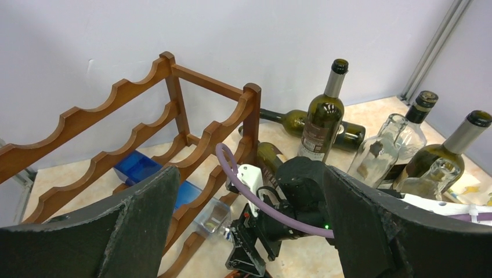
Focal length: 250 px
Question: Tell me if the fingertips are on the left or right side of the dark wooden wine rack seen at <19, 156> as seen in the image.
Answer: right

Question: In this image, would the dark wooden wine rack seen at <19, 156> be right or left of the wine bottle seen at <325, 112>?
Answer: left

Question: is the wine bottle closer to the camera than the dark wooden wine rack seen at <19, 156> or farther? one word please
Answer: farther

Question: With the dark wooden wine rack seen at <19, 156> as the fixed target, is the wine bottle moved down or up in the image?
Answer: down

